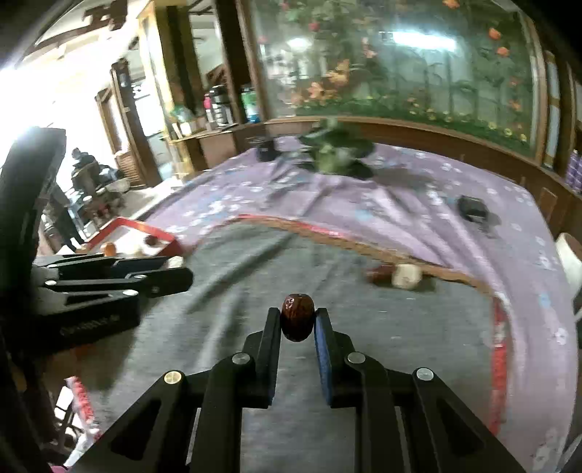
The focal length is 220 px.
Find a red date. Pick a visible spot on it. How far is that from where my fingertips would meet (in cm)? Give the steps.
Where the fingertips would meet: pixel (295, 320), depth ~ 12.9 cm
Red date: pixel (297, 317), depth ~ 11.4 cm
Ahead = object depth - fingertip depth = 11.4 - 12.9 = -1.5 cm
Right of the fingertips ~ 0.1 cm
Down from the fingertips ~ -0.6 cm
Distance = sqrt(ahead**2 + right**2 + down**2) = sqrt((-1.5)**2 + 0.1**2 + (-0.6)**2) = 1.6 cm
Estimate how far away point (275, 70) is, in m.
1.091
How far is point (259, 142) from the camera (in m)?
0.526
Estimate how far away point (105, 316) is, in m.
0.070
